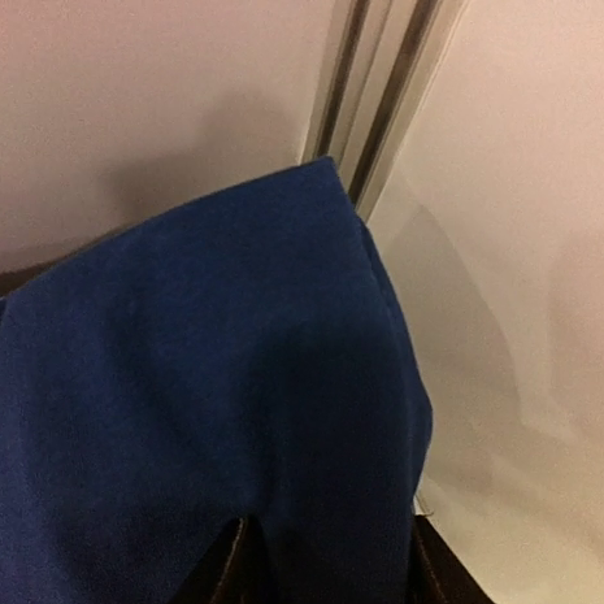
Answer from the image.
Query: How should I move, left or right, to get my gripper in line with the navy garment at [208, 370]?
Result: Left
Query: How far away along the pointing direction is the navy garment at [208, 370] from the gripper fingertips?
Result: 18 millimeters
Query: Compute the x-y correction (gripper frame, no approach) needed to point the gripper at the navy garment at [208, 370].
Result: Left by 26 millimeters; up by 35 millimeters
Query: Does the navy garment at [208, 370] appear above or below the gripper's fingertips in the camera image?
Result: Above
